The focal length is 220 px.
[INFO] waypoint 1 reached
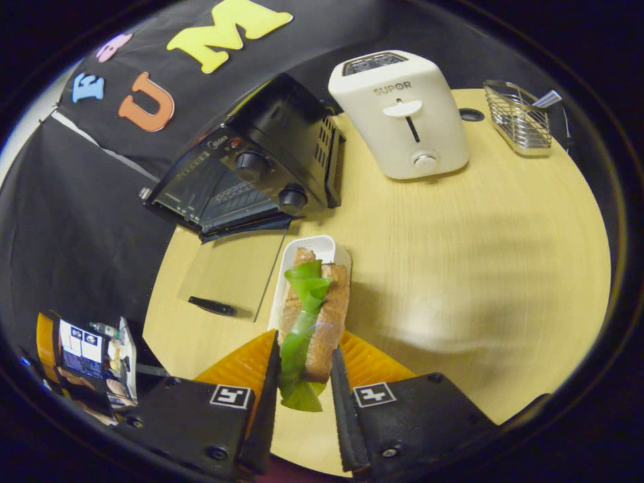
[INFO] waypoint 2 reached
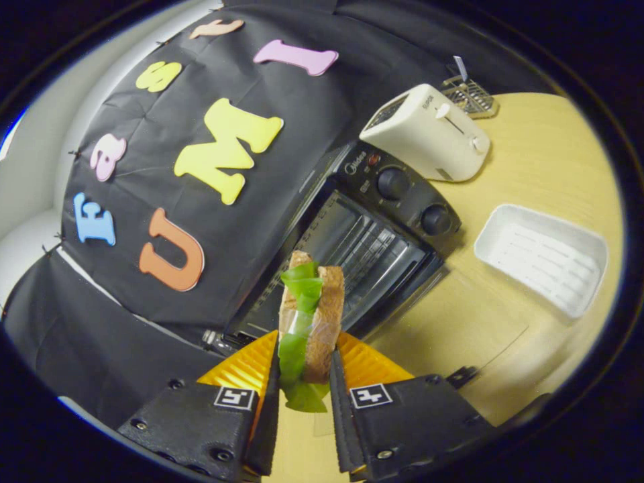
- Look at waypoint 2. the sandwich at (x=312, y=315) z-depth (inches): 4.4
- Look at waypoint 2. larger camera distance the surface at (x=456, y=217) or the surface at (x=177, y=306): surface at (x=177, y=306)
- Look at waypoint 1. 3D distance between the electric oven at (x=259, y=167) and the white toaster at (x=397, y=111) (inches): 6.1
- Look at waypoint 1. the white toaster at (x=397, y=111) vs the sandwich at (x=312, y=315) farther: white toaster
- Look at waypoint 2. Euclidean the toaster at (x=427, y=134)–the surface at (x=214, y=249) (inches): 28.7
